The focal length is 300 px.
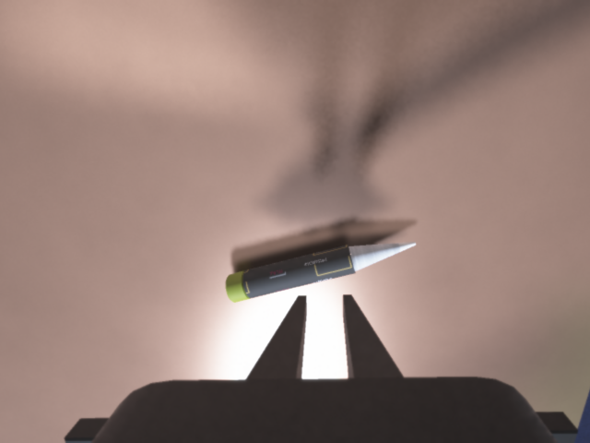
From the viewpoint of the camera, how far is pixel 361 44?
0.141 metres

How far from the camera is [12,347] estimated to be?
0.226 meters

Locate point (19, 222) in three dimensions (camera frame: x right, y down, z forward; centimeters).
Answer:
(-15.6, 0.1, 19.2)

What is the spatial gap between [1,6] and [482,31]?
22.4cm

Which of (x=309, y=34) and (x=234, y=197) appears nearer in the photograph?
(x=309, y=34)

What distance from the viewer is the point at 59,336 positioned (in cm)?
21.9

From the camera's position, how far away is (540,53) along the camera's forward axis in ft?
0.434

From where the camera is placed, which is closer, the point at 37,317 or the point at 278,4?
the point at 278,4

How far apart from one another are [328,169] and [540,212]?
128 millimetres

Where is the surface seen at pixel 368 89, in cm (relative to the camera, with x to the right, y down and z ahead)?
(3.8, -6.7, 14.7)

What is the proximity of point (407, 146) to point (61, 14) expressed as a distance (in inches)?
6.97

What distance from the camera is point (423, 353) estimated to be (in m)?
0.199

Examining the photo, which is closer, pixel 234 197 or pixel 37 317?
pixel 234 197

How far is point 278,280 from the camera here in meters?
0.170

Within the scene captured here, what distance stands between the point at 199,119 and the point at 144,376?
0.604 ft

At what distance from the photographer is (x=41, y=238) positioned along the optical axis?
0.637 ft

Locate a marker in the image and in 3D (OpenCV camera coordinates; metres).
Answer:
[307,269], at (0.008, 0.027, 0.167)

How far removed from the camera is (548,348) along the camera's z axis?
0.189 meters
